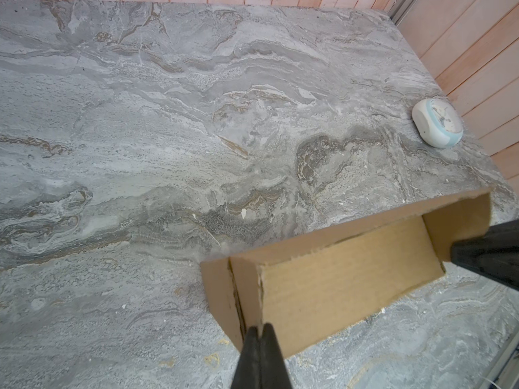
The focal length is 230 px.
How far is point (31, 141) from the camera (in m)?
0.252
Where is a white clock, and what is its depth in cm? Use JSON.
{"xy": [437, 119], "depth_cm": 45.7}
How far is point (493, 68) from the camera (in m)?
0.536
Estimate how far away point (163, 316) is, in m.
0.234
